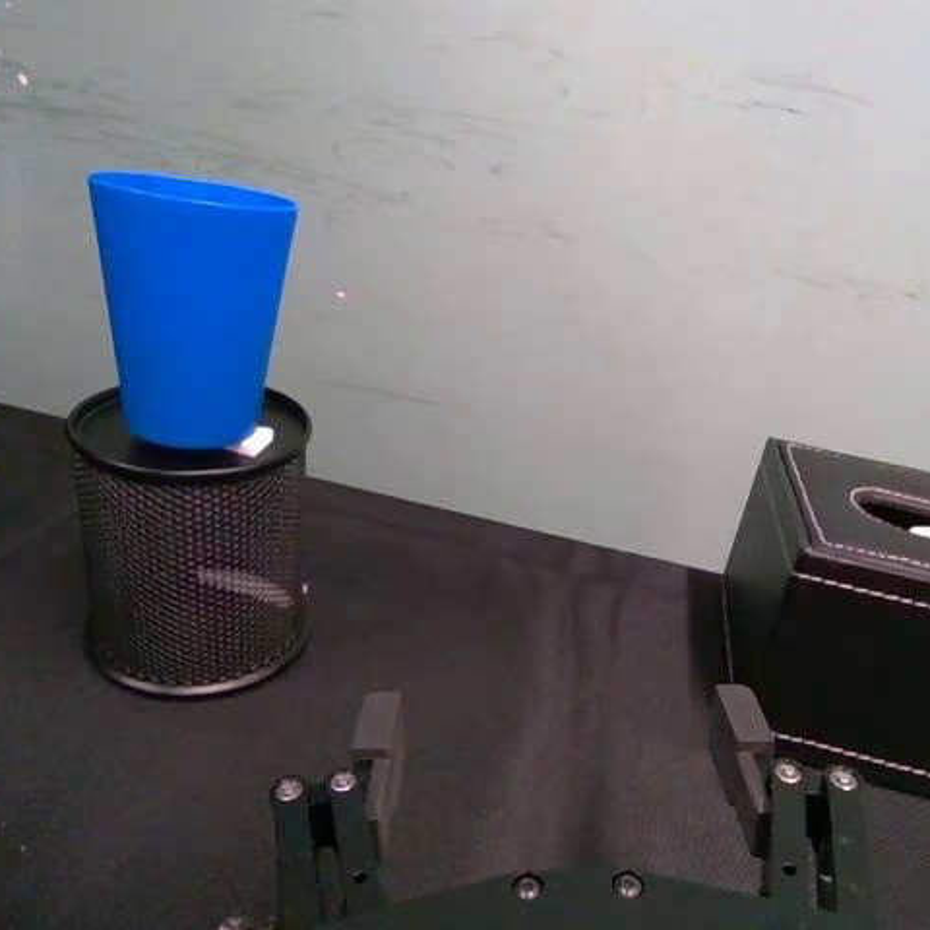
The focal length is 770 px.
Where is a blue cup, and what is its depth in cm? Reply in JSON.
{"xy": [194, 250], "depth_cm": 21.5}
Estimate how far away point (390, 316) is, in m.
0.733
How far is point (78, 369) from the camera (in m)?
0.814
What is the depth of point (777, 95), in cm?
61.0
